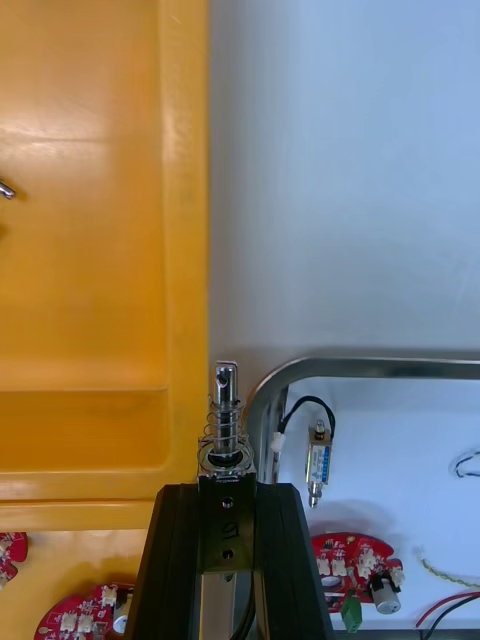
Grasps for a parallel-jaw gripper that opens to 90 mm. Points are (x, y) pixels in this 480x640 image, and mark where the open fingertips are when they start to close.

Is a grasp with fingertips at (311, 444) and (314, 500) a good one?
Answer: No

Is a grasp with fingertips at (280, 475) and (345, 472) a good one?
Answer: Yes

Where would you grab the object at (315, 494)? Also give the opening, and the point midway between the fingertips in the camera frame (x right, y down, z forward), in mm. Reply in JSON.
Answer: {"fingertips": [[285, 457], [342, 459]], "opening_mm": 37, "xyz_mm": [52, 92, 244]}

